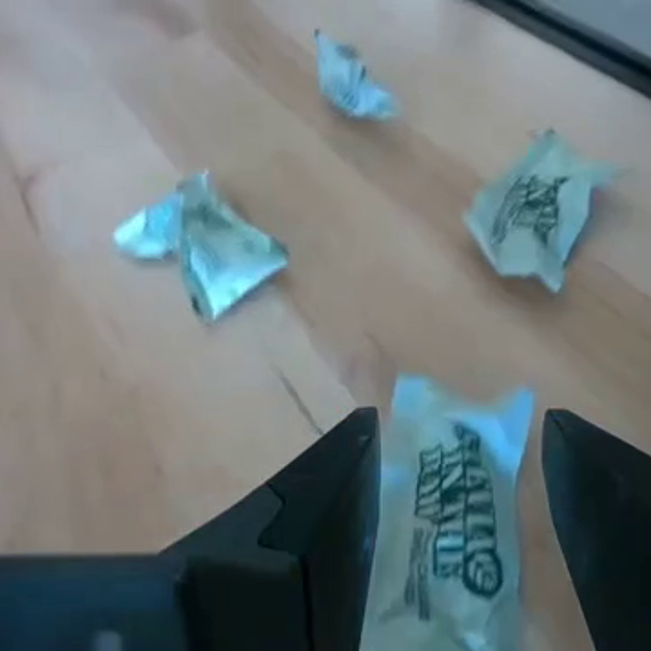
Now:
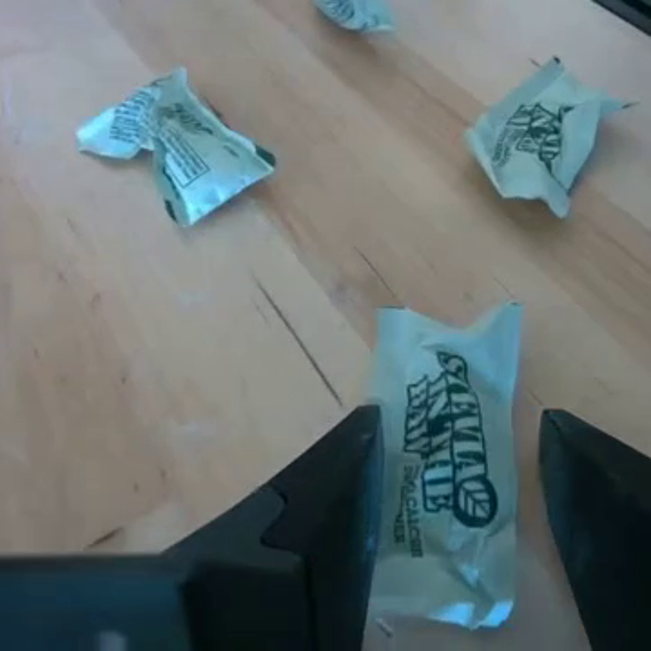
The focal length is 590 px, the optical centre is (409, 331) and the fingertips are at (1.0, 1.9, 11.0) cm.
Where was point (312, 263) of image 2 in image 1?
[325, 348]
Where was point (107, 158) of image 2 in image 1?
[141, 259]
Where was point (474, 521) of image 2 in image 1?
[481, 591]
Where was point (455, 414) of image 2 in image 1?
[468, 487]
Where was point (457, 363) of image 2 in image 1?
[472, 438]
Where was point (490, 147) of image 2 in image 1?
[488, 226]
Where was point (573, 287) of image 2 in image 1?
[572, 358]
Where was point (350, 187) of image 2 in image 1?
[359, 271]
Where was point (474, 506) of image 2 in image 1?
[483, 578]
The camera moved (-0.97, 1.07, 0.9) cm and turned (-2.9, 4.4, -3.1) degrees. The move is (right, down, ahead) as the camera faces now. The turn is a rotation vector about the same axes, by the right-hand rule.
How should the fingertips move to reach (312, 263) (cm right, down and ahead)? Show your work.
Same point in image 1: (325, 348)
Lens distortion: small
With the camera's turn undone = (325, 348) rotated by (2.9, -4.4, 3.1) degrees = (278, 312)
Parallax in y = 312 - 263 = 49 px
Pixels from centre = 312 - 331 = -19 px
Depth = (focal length · move down - pixels from centre · move ahead) / parallax = (590 · 1.07 - (-19) · 0.9) / 49 = (631.3 - (-17.1)) / 49 = 648.4 / 49 = 13.2 cm
Right of the camera = (x - centre x) · depth / focal length = (312 - 409) · 13.2 / 590 = -2.2 cm
Down from the camera = (y - centre y) · depth / focal length = (263 - 331) · 13.2 / 590 = -1.5 cm
Offset = (right, down, depth) - fingertips = (-2.2, -1.5, 13.2) - (1.0, 1.9, 11.0) = (-3.2, -3.4, 2.2) cm
Is that point where the fingertips would close? no
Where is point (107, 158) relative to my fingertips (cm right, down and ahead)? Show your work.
Same point in image 1: (141, 259)
Lens distortion: small
With the camera's turn undone = (141, 259) rotated by (2.9, -4.4, 3.1) degrees = (87, 209)
Parallax in y = 209 - 158 = 51 px
Pixels from centre = 209 - 331 = -122 px
Depth = (focal length · move down - pixels from centre · move ahead) / parallax = (590 · 1.07 - (-122) · 0.9) / 51 = (631.3 - (-109.8)) / 51 = 741.1 / 51 = 14.5 cm
Right of the camera = (x - centre x) · depth / focal length = (107 - 409) · 14.5 / 590 = -7.4 cm
Down from the camera = (y - centre y) · depth / focal length = (158 - 331) · 14.5 / 590 = -4.3 cm
Offset = (right, down, depth) - fingertips = (-7.4, -4.3, 14.5) - (1.0, 1.9, 11.0) = (-8.4, -6.2, 3.5) cm
Is that point where the fingertips would close? no
